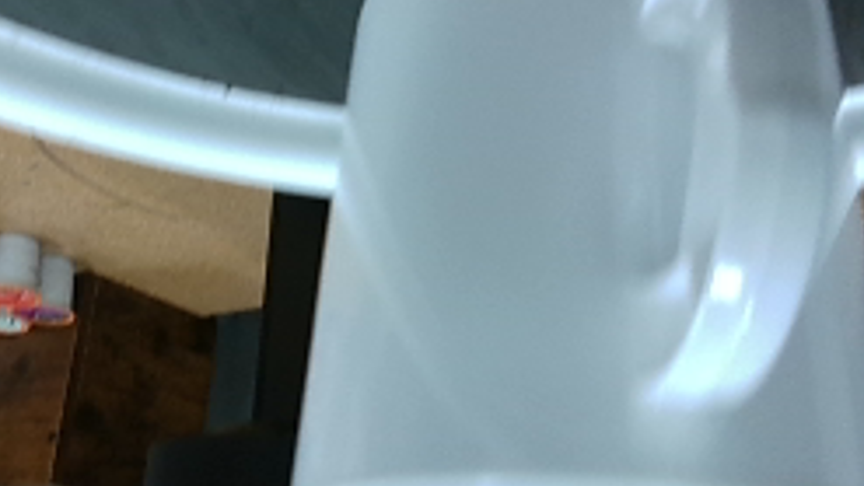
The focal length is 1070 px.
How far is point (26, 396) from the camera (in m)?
0.861
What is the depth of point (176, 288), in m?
0.908
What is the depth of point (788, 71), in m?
0.082
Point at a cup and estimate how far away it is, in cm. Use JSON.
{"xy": [599, 351], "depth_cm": 10.2}
